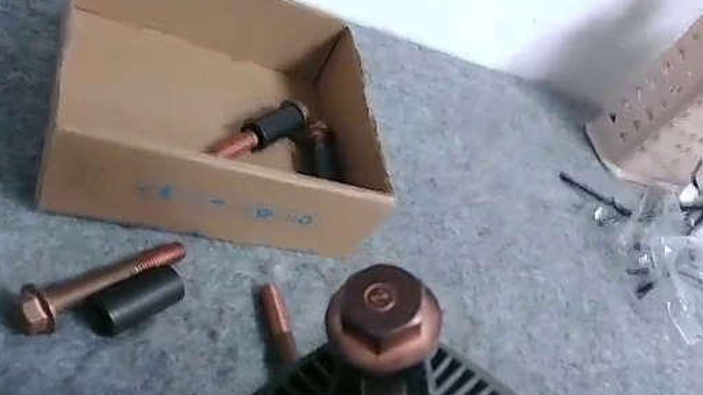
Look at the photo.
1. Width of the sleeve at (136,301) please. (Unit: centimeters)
1.8 cm
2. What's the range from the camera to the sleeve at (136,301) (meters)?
0.246 m
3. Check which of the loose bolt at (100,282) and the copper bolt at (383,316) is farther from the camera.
the loose bolt
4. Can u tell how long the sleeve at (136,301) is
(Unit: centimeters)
3.5 cm
